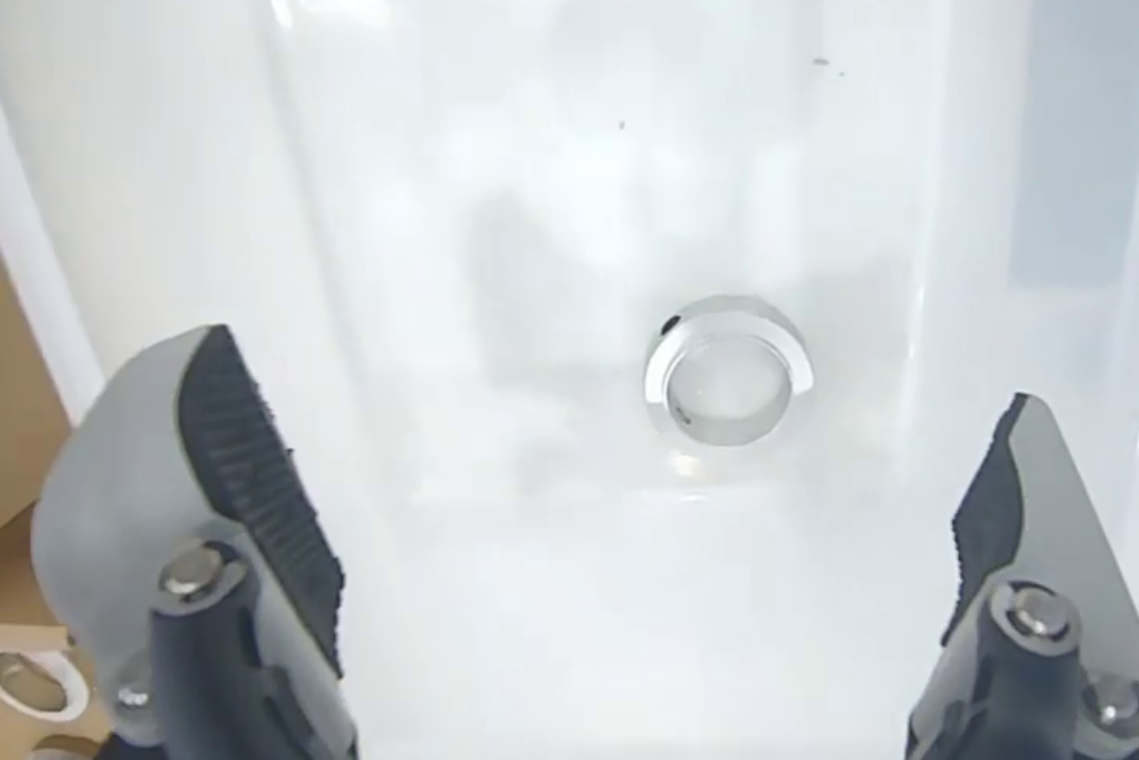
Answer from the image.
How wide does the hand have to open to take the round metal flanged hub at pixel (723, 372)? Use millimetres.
Around 47 millimetres across.

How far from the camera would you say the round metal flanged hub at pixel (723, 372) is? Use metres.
0.223 metres or so.

